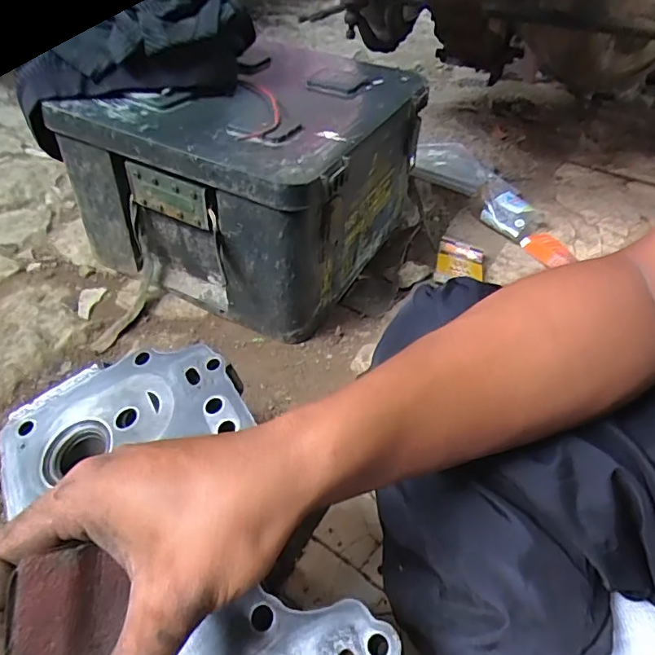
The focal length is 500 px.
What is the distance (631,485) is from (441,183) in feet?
2.474

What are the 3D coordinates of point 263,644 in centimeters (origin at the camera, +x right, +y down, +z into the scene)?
(-3.3, 16.4, 25.7)

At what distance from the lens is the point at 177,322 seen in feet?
2.125

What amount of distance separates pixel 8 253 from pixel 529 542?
0.737m

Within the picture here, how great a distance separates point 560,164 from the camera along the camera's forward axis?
108.0 cm

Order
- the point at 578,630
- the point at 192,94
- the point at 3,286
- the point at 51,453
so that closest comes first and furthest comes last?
the point at 578,630, the point at 51,453, the point at 192,94, the point at 3,286

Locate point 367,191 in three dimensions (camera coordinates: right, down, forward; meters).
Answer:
(0.051, -0.176, 0.641)

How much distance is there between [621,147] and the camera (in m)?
1.163

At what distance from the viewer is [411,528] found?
322mm

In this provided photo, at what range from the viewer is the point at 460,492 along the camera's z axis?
0.294 m

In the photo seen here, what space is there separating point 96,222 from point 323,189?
332 mm

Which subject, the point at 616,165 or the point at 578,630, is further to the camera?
the point at 616,165

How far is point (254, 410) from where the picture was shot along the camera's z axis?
545 millimetres

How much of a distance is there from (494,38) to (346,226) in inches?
18.64

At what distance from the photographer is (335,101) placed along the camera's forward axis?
62.3 centimetres

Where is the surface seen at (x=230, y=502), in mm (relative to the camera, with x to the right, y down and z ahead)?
(-38, 68, 195)

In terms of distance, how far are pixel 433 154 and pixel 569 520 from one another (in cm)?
86.2

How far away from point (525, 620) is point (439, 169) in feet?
2.713

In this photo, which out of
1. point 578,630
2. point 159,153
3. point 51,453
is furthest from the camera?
point 159,153

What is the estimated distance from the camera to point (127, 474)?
7.95 inches

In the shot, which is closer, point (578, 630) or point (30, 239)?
point (578, 630)

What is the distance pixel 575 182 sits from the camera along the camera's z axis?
1.034 m
